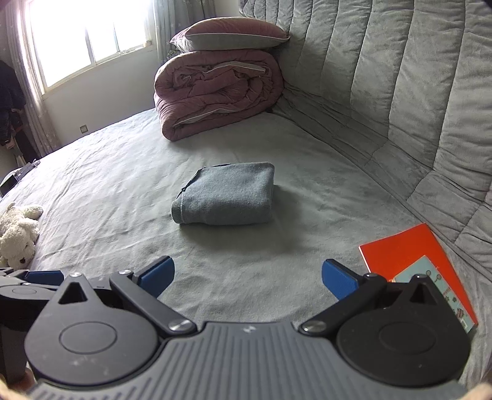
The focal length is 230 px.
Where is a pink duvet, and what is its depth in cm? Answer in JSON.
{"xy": [204, 90], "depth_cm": 77.9}
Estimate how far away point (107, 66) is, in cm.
167.6
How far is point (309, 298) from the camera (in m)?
0.31
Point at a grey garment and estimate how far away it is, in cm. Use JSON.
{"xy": [231, 193], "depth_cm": 44.9}
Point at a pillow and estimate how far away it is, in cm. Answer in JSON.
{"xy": [226, 32], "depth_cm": 64.8}
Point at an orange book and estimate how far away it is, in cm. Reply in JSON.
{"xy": [388, 256], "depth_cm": 32.2}
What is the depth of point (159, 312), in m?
0.06
